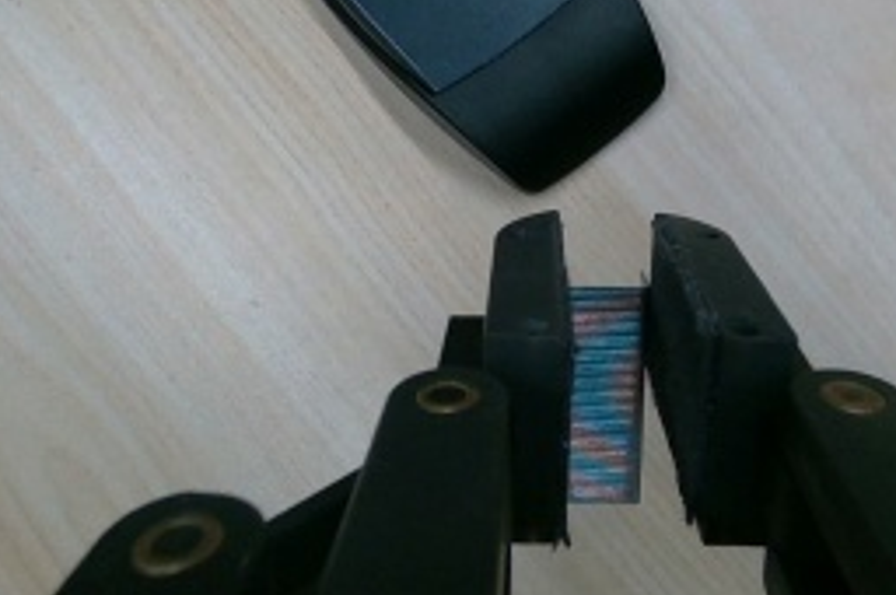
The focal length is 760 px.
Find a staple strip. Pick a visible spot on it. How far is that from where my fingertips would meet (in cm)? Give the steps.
Where the fingertips would meet: at (601, 274), depth ≈ 11.2 cm
Staple strip: at (607, 397), depth ≈ 10.0 cm
Ahead = object depth - fingertip depth = 10.0 - 11.2 = -1.2 cm
Right of the fingertips ≈ 0.0 cm
Down from the fingertips ≈ 1.5 cm
Distance = sqrt(ahead^2 + right^2 + down^2) = sqrt((-1.2)^2 + 0.0^2 + 1.5^2) = 1.9 cm
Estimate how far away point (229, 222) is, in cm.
15.8
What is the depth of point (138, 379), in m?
0.154
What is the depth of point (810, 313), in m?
0.156
